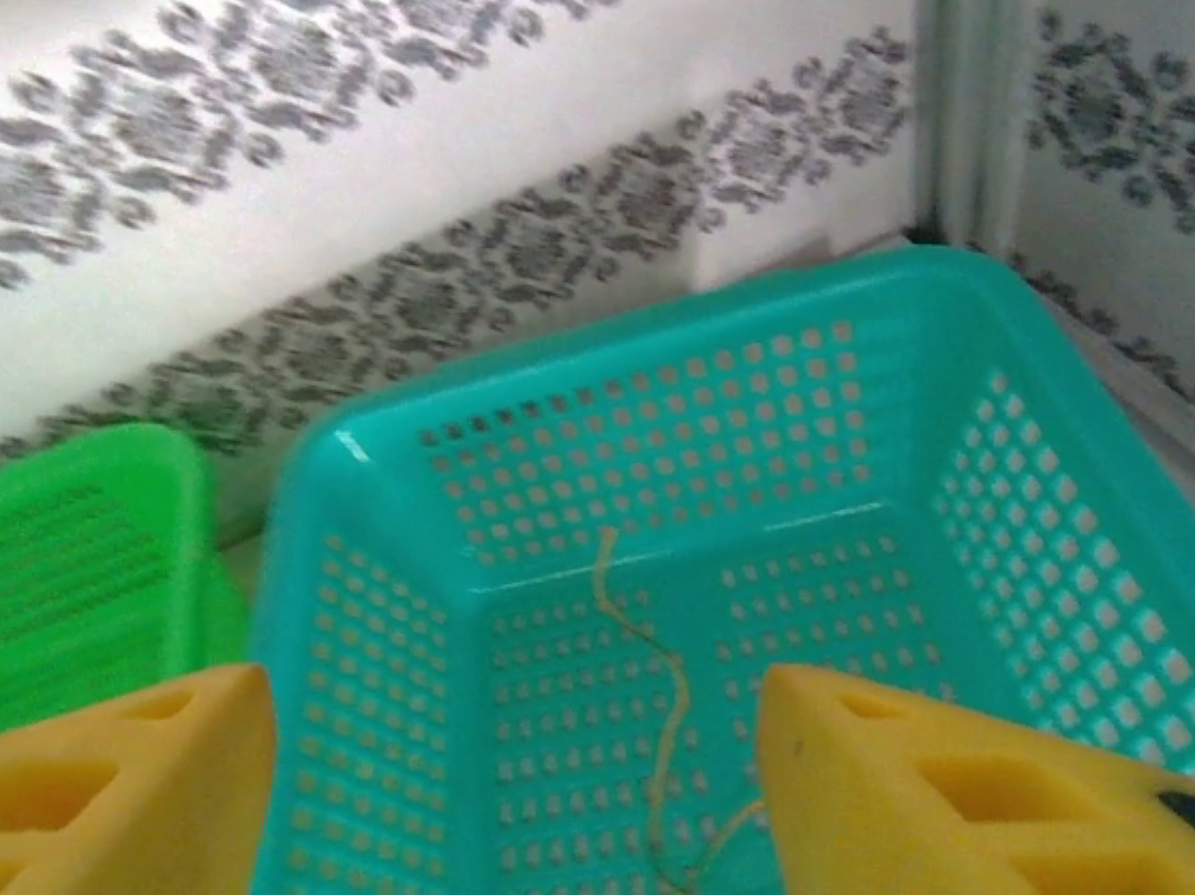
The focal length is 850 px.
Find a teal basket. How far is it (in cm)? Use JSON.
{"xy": [861, 467], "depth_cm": 32.9}
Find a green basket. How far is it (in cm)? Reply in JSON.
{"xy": [52, 585], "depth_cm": 41.2}
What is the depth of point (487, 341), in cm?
44.1
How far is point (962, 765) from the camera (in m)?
0.071
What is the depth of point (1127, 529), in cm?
21.2
